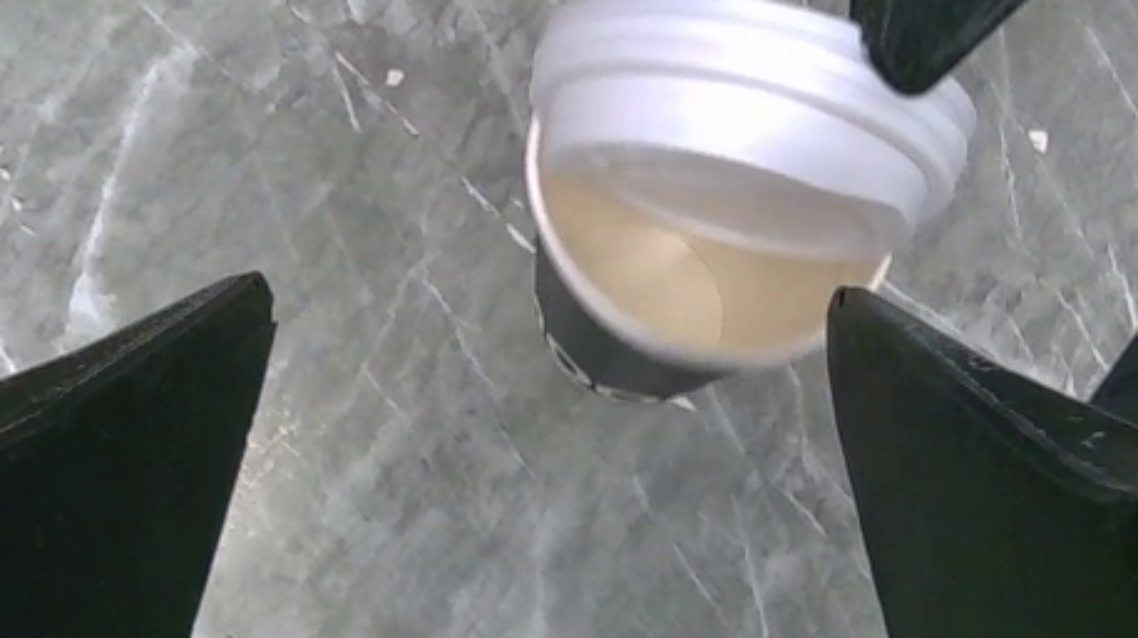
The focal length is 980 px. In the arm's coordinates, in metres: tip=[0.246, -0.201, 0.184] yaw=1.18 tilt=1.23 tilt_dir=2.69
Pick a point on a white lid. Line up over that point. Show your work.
White lid: pixel (731, 115)
Spot straight below the gripper: (480, 422)
Offset right in the picture ≈ 0.031 m
Offset up in the picture ≈ 0.034 m
Picture right, in the arm's axes = (cos(yaw), sin(yaw)) = (cos(1.18), sin(1.18)) = (0.381, 0.925)
Picture up, in the arm's axes = (-sin(yaw), cos(yaw)) = (-0.925, 0.381)
Move = offset right · picture right + offset up · picture up = 0.031 · (0.381, 0.925) + 0.034 · (-0.925, 0.381) = (-0.020, 0.042) m
Target = tip + move = (0.246, -0.201) + (-0.020, 0.042) = (0.226, -0.159) m
Length of the move = √((-0.020)² + 0.042²) = 0.047 m
Already lined up (within 0.02 m)? 0.047 ≥ 0.02, so no
